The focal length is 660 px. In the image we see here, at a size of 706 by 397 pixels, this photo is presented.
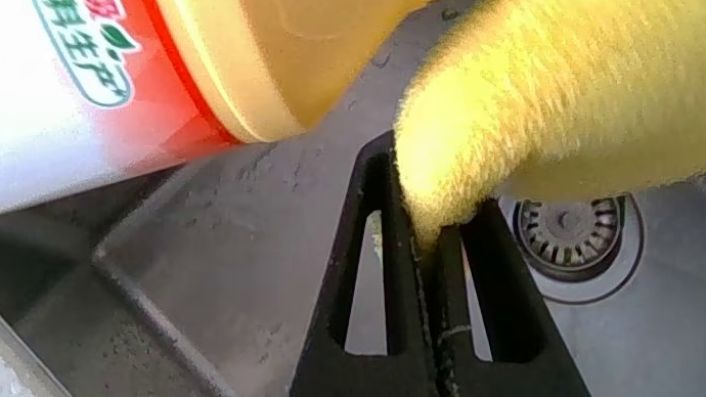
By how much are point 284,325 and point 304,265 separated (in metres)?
0.046

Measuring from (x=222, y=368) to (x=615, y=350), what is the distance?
0.290 m

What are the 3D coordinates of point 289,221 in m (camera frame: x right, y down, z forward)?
(-0.048, 0.017, 0.494)

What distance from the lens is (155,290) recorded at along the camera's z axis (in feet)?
1.552

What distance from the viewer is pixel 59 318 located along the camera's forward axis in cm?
44.1

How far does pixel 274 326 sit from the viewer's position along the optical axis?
474 millimetres

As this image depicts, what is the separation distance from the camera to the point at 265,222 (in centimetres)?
49.2

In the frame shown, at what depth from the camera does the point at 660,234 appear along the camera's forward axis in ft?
1.713

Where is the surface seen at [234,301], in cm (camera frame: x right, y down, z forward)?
(-8.5, 7.4, 47.6)

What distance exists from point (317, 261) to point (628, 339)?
242 mm

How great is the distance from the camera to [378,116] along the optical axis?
1.707 ft

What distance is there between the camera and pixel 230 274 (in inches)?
18.91

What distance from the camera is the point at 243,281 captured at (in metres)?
0.480

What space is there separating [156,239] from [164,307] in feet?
0.163

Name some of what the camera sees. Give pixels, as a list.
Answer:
- fuzzy yellow foam sponge [635, 51]
